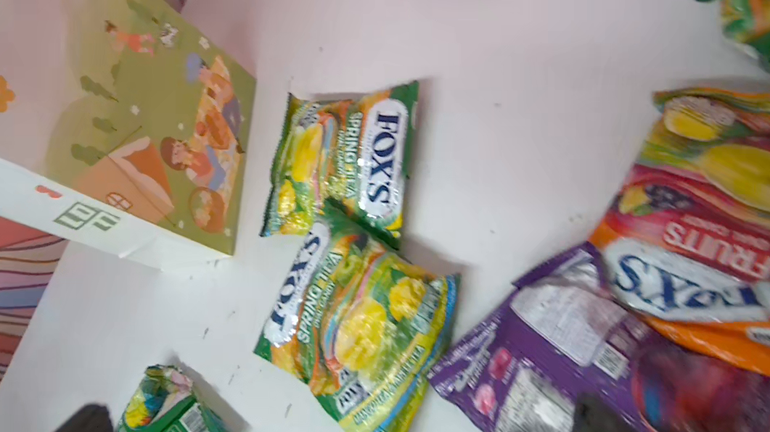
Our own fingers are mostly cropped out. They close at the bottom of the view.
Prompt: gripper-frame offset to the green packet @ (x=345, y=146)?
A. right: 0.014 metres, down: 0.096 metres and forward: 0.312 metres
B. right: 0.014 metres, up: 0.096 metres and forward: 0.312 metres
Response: A.

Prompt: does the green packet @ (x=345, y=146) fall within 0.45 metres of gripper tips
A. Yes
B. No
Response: A.

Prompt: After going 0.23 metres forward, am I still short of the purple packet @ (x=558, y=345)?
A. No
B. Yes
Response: A.

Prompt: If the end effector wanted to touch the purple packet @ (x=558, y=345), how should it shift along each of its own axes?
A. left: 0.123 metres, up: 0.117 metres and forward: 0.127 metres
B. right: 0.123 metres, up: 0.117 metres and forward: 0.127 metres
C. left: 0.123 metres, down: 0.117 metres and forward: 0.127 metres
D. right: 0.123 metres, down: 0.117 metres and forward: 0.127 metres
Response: D.

